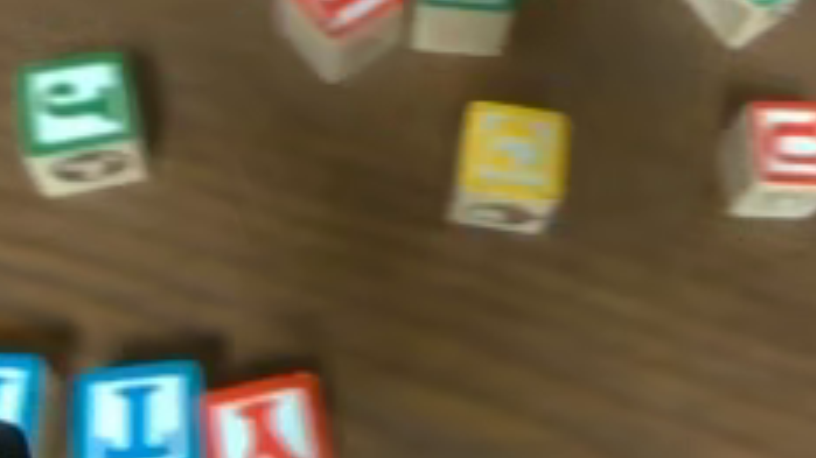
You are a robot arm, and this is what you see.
Q: 6 cm of clearance, enough for the yellow cube seen at (513, 159)?
A: No
B: Yes
A: B
